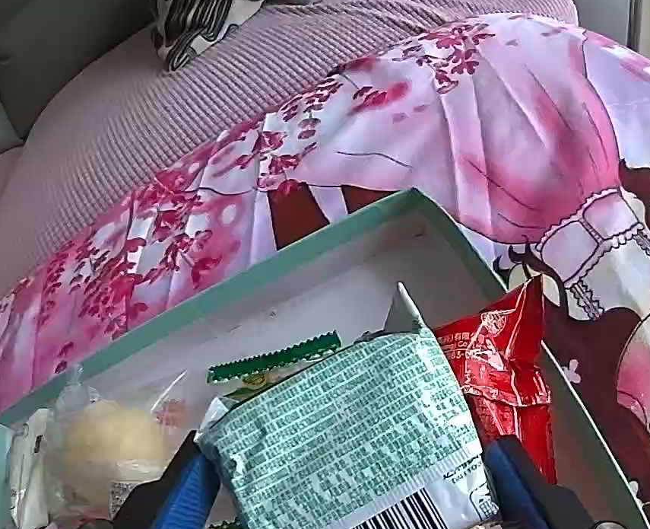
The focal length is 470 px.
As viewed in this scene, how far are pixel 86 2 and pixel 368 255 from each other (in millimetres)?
841

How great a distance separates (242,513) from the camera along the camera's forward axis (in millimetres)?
90

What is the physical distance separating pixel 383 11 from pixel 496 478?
0.452 meters

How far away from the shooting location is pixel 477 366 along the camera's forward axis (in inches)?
5.01

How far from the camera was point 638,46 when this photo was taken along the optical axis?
536 mm

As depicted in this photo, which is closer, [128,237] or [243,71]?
[128,237]

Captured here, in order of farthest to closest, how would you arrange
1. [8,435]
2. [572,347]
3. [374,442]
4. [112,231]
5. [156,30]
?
[156,30] → [112,231] → [8,435] → [572,347] → [374,442]

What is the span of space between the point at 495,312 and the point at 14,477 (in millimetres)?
223

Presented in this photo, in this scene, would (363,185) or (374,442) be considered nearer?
(374,442)

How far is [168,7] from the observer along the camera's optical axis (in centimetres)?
45.0

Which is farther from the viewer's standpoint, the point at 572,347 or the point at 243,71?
the point at 243,71

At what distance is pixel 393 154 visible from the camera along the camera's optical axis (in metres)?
0.279

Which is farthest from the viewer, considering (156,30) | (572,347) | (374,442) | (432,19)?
(156,30)

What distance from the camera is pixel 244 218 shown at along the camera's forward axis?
291 millimetres

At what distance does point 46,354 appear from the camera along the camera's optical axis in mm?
284

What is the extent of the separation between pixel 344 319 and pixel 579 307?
0.106m

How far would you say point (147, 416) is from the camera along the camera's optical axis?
7.39 inches

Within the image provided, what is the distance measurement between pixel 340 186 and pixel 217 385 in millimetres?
140

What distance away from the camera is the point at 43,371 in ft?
0.901

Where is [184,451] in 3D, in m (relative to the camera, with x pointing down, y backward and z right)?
(0.044, -0.101, -0.034)

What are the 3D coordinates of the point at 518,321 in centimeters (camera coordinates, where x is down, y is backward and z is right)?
(1.7, -13.7, 6.1)

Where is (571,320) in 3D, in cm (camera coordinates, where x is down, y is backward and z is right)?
(2.1, -17.5, 10.2)

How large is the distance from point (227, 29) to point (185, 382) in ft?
1.319
